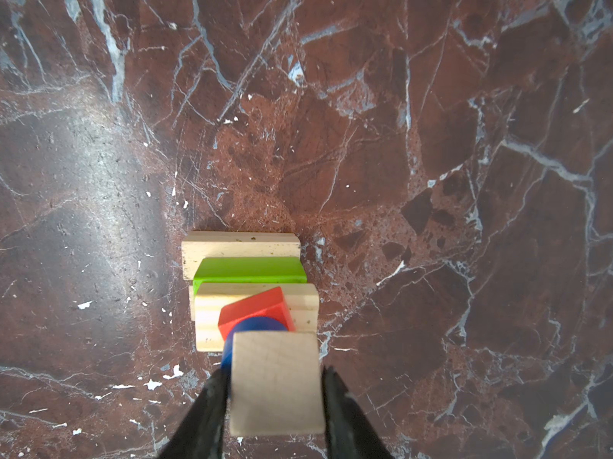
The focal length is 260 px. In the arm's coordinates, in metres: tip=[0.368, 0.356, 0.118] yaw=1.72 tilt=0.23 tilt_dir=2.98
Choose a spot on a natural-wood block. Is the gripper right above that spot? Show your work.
Natural-wood block: pixel (276, 381)
Going straight down, the gripper lands at: (267, 379)
Offset right in the image ≈ 0.003 m
Offset up in the image ≈ 0.006 m
Image right, in the arm's axes = (cos(yaw), sin(yaw)) = (cos(1.72), sin(1.72)) = (-0.149, 0.989)
Image up, in the arm's axes = (-sin(yaw), cos(yaw)) = (-0.989, -0.149)
Move = offset right · image right + offset up · image up = 0.003 · (-0.149, 0.989) + 0.006 · (-0.989, -0.149) = (-0.006, 0.002) m
New position = tip + move = (0.368, 0.356) + (-0.006, 0.002) = (0.362, 0.358) m
Distance to move = √((-0.006)² + 0.002²) = 0.006 m
Lined up (within 0.02 m)? 0.006 < 0.02, so yes
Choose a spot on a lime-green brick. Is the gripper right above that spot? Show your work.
Lime-green brick: pixel (249, 268)
Going straight down, the gripper lands at: (267, 379)
Offset right in the image ≈ -0.006 m
Offset up in the image ≈ 0.016 m
Image right, in the arm's axes = (cos(yaw), sin(yaw)) = (cos(1.72), sin(1.72)) = (-0.149, 0.989)
Image up, in the arm's axes = (-sin(yaw), cos(yaw)) = (-0.989, -0.149)
Move = offset right · image right + offset up · image up = -0.006 · (-0.149, 0.989) + 0.016 · (-0.989, -0.149) = (-0.015, -0.008) m
New position = tip + move = (0.368, 0.356) + (-0.015, -0.008) = (0.353, 0.348) m
Distance to move = √((-0.015)² + (-0.008)²) = 0.017 m
Lined up (within 0.02 m)? 0.017 < 0.02, so yes
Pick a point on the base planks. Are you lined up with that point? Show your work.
Base planks: pixel (238, 244)
Going straight down, the gripper lands at: (267, 379)
Offset right in the image ≈ -0.013 m
Offset up in the image ≈ 0.023 m
Image right, in the arm's axes = (cos(yaw), sin(yaw)) = (cos(1.72), sin(1.72)) = (-0.149, 0.989)
Image up, in the arm's axes = (-sin(yaw), cos(yaw)) = (-0.989, -0.149)
Move = offset right · image right + offset up · image up = -0.013 · (-0.149, 0.989) + 0.023 · (-0.989, -0.149) = (-0.021, -0.016) m
New position = tip + move = (0.368, 0.356) + (-0.021, -0.016) = (0.347, 0.340) m
Distance to move = √((-0.021)² + (-0.016)²) = 0.026 m
Lined up (within 0.02 m)? 0.026 ≥ 0.02, so no
